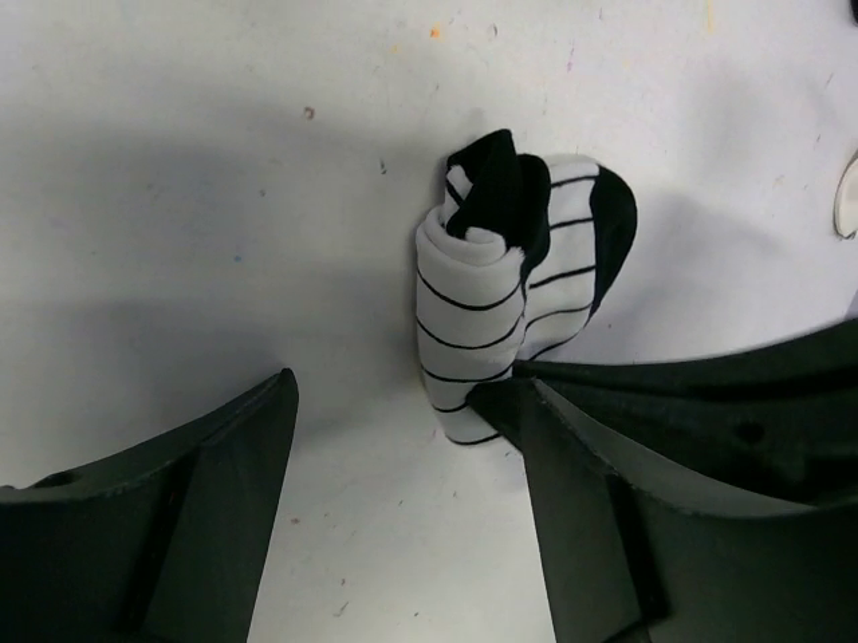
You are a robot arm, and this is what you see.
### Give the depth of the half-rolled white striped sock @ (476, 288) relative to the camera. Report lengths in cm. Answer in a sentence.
That's 14.3 cm.

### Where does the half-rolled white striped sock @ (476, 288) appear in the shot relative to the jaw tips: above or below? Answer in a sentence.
The half-rolled white striped sock @ (476, 288) appears above the jaw tips in the shot.

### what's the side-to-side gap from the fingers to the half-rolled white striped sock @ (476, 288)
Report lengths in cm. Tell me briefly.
1.9 cm to the right, roughly.

